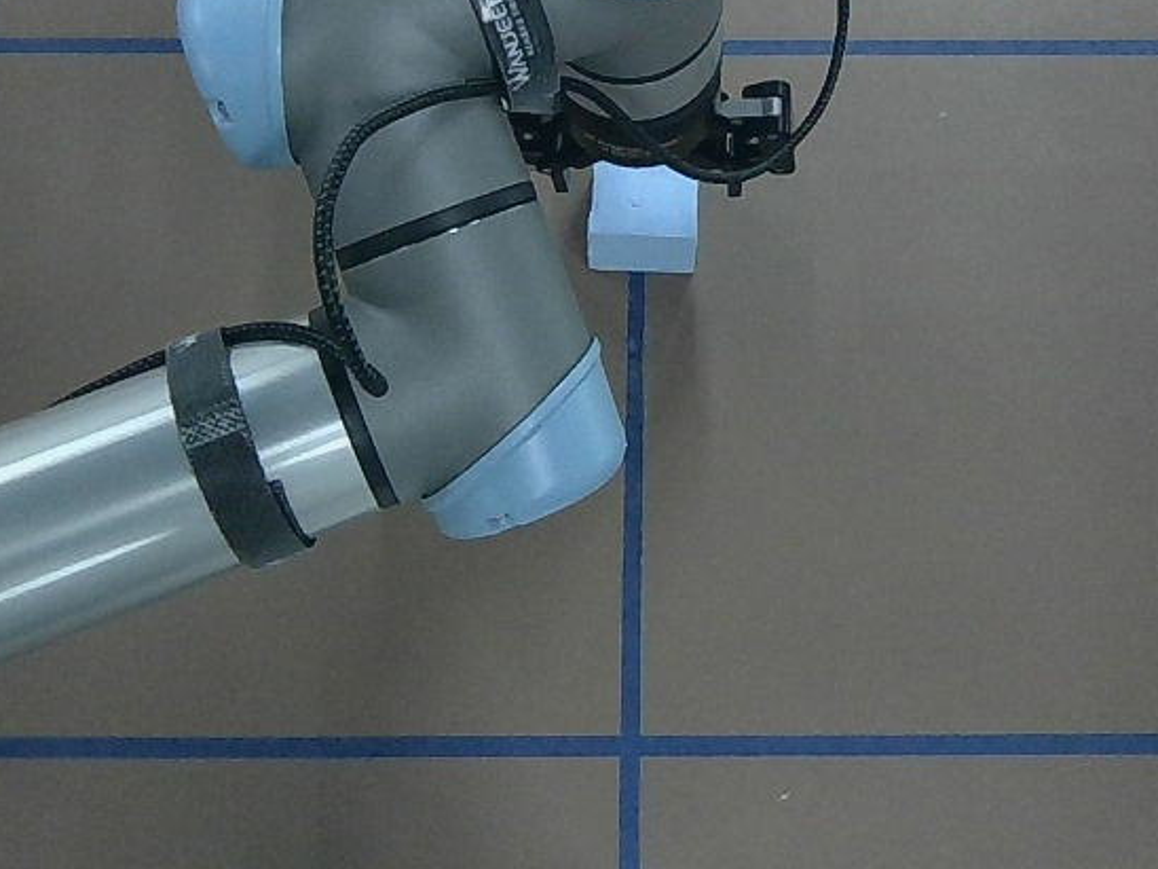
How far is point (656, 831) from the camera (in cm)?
74.2
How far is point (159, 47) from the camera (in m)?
0.894
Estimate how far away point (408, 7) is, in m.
0.493
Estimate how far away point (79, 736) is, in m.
0.758
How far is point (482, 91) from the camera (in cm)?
51.2
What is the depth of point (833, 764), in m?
0.758
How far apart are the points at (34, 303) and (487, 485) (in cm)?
44.8
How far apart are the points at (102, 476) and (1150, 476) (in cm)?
56.1
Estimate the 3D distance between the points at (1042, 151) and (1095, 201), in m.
0.044
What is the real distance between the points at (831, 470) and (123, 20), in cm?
50.3
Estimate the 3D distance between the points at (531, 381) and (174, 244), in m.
0.427
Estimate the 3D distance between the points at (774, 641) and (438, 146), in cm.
39.9
